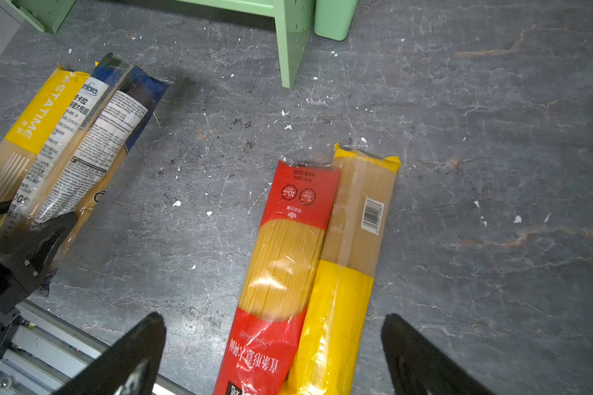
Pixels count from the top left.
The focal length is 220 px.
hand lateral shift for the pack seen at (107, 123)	8 inches left
